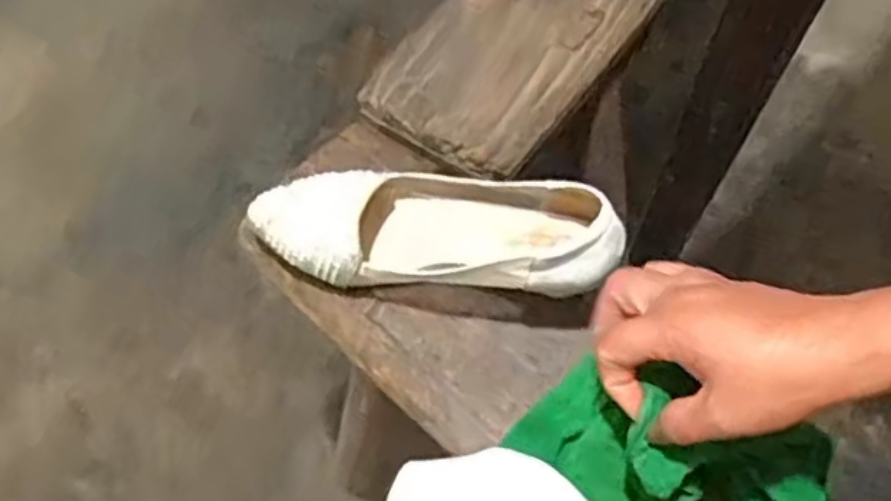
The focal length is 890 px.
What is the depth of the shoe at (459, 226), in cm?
58.2
